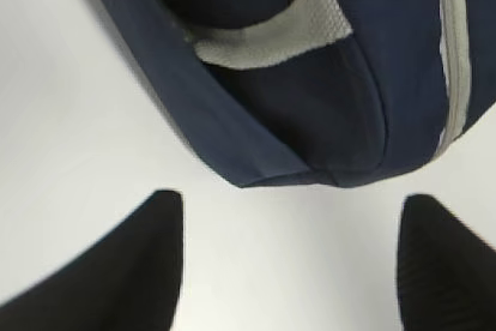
The lateral offset of the carry strap @ (265, 41) from the gripper fingertips is 0.012 m left.
For the arm to point straight at the carry strap @ (265, 41), its up/down shift in the gripper's own frame is 0.010 m up.
The along-axis distance from the fingertips to the carry strap @ (265, 41) works out to 0.137 m.
